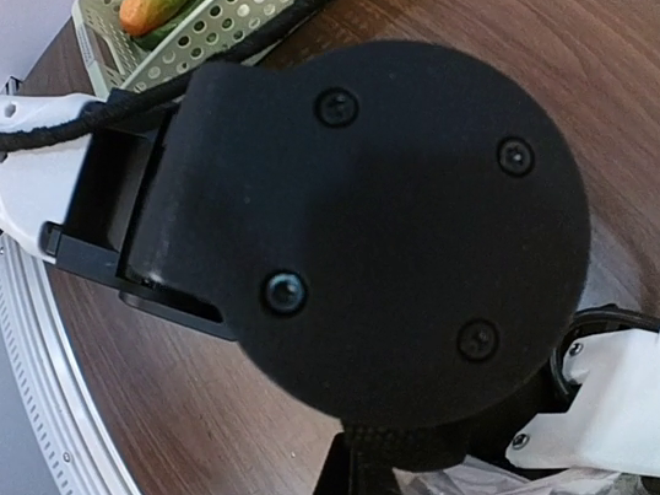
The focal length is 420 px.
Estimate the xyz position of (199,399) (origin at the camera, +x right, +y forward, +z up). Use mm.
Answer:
(-94, 277, -110)

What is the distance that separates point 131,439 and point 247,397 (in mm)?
129

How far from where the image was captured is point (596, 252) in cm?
19.9

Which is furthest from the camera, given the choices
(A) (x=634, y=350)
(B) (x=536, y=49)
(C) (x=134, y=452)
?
(C) (x=134, y=452)

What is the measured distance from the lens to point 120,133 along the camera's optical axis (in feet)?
0.408

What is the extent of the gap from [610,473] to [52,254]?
0.645 feet

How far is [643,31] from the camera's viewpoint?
200 mm

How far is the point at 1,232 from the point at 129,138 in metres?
0.476

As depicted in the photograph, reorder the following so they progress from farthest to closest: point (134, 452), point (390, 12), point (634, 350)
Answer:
point (134, 452), point (390, 12), point (634, 350)

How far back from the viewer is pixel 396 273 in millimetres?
55

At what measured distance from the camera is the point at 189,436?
0.276 meters

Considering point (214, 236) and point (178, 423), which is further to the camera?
point (178, 423)

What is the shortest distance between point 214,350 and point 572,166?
0.874 ft

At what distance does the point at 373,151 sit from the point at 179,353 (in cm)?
27.6

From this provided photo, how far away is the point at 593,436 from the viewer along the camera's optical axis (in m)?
0.096

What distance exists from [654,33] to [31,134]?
35.3 cm

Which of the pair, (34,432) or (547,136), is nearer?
(547,136)

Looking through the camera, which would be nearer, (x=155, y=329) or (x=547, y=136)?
(x=547, y=136)

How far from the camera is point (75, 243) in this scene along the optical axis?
0.122 meters

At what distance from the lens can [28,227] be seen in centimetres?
11.9

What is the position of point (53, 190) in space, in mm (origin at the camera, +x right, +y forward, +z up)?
(-95, 121, 18)

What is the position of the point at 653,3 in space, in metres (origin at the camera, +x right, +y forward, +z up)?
(0.231, 0.198, 0.174)

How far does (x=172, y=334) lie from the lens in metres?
0.295
